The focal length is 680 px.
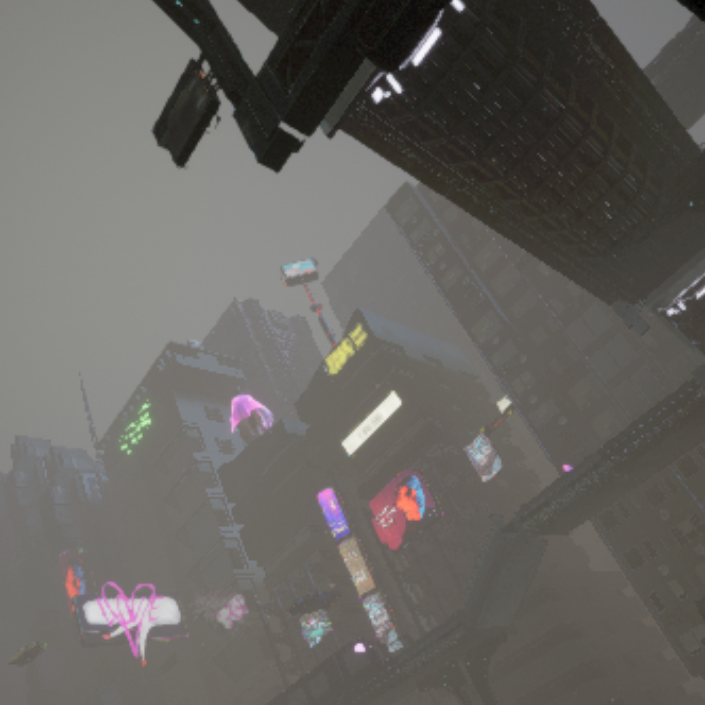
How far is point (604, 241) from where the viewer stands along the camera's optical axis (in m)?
23.8

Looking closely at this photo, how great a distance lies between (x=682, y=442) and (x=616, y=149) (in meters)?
21.3

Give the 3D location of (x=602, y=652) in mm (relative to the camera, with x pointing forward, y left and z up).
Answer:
(46866, -18246, -22111)

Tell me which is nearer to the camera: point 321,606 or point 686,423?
point 686,423

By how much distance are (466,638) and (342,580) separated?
26284 mm

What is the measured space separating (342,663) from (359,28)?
42818 millimetres

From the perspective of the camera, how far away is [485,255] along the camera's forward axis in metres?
58.9

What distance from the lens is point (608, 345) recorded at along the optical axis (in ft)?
157

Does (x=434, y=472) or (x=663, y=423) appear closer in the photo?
(x=663, y=423)

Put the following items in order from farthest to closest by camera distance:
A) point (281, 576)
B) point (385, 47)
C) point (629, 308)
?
point (281, 576) > point (629, 308) > point (385, 47)

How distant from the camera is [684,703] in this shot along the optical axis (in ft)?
163

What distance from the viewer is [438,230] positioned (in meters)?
60.9

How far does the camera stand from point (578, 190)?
21.3m

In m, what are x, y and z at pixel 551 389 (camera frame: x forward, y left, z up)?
(49.79, -14.30, -3.13)

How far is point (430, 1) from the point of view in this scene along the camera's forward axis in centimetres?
1105

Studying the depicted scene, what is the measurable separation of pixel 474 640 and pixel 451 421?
2444 cm

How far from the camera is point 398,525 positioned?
5516cm

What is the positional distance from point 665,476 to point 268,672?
48.0 m

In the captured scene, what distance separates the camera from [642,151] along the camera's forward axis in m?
23.4

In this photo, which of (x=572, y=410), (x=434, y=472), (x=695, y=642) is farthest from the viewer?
(x=434, y=472)

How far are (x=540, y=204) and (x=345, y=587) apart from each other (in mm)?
49425

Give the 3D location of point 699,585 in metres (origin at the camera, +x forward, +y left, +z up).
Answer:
(40.91, -21.65, -14.71)

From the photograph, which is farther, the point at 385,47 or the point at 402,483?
the point at 402,483
